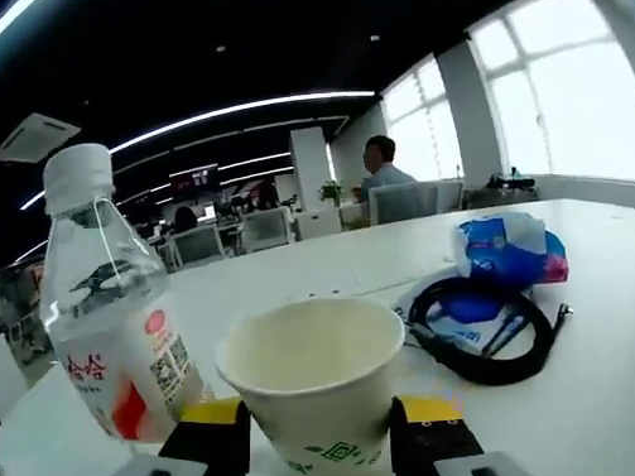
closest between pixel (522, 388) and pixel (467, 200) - pixel (522, 388)
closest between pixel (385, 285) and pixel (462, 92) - pixel (385, 285)
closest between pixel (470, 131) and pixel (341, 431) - pixel (341, 431)
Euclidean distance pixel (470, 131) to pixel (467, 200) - 102 cm
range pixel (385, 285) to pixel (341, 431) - 31 cm
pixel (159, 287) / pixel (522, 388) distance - 22 cm
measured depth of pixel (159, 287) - 9 cm
